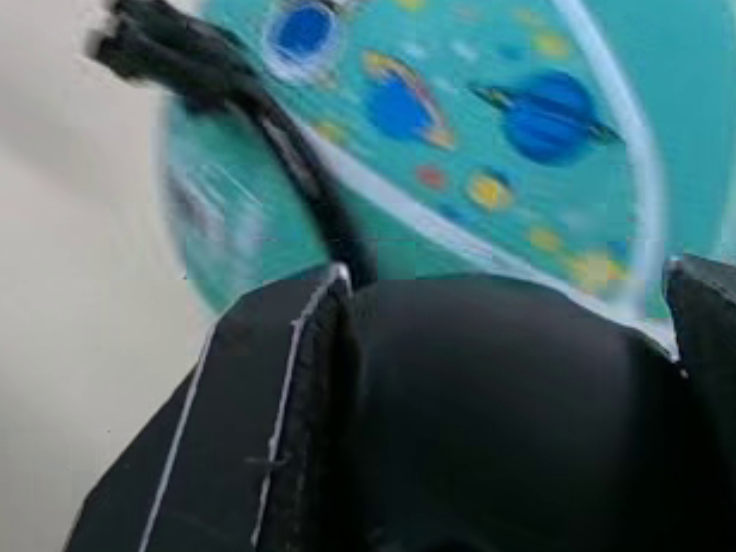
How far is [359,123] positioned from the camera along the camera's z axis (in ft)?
0.671

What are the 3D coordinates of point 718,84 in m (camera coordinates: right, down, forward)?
(0.081, -0.044, 0.211)

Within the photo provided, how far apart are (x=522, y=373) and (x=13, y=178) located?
0.316 meters

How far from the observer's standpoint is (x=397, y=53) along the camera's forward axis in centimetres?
20.5

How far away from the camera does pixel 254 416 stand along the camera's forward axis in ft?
0.220

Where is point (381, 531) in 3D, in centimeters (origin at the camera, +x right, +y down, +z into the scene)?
(0.1, 1.9, 7.2)

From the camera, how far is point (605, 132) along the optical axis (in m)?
0.199

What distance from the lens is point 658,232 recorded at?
0.206 m

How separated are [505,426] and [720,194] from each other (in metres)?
0.160

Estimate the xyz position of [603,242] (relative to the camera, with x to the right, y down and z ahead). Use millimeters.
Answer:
(51, -7, 203)

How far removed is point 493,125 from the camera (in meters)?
0.199

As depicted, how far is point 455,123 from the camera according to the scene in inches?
7.88

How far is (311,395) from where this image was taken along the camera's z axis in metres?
0.076

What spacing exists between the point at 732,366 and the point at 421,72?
0.458ft

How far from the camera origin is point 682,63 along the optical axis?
20.6 centimetres
